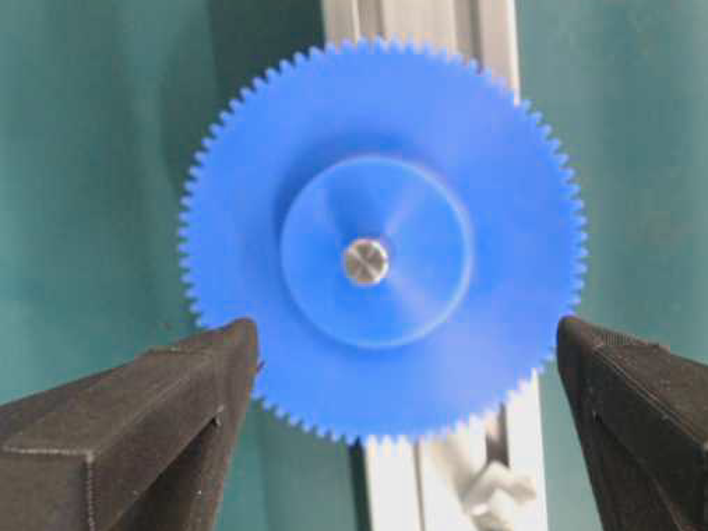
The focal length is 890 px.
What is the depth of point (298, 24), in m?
0.28
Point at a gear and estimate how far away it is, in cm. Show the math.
Pixel: (383, 210)
Edge pixels: (255, 81), (510, 391)
Size in pixels = √((510 − 255)² + (391 − 81)²) = 401 px
Actual size ≈ 11.3 cm
Depth = focal length × actual size ÷ size in pixels = 890 × 11.3 ÷ 401 = 25.1 cm
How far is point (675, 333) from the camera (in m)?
0.29
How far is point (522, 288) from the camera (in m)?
0.25
